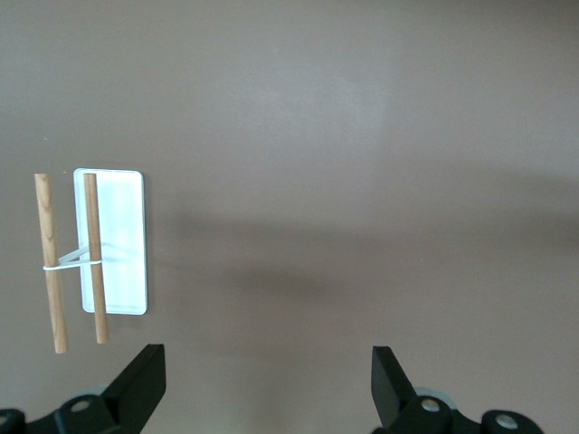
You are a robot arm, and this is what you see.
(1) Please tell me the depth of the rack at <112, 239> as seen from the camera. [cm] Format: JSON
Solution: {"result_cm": 56.2}
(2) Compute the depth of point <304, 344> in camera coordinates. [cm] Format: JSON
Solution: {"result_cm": 60.1}
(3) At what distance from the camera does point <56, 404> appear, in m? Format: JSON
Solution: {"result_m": 0.626}
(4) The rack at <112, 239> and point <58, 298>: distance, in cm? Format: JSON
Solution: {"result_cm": 13.1}
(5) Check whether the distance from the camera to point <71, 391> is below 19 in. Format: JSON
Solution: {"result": false}
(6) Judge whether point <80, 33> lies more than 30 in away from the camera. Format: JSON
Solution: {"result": false}
